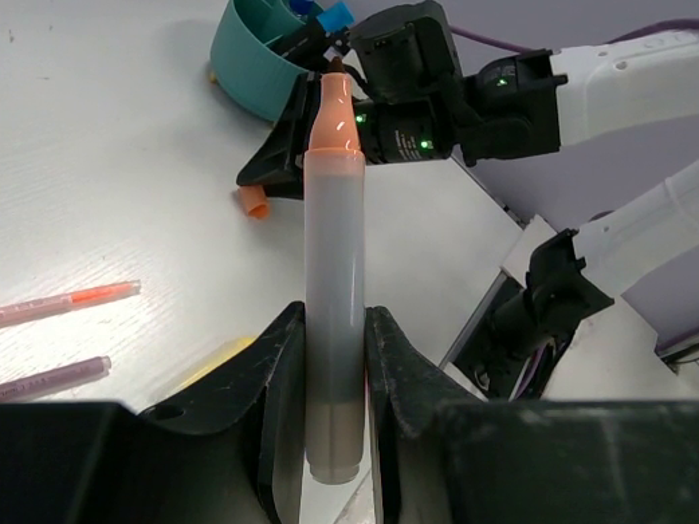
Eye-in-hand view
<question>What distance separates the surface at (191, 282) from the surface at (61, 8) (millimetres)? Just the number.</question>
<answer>338</answer>
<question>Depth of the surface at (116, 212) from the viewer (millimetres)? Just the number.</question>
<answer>440</answer>
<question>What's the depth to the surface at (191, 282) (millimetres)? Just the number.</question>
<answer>442</answer>
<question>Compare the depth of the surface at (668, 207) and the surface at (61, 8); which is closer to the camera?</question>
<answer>surface at (668, 207)</answer>
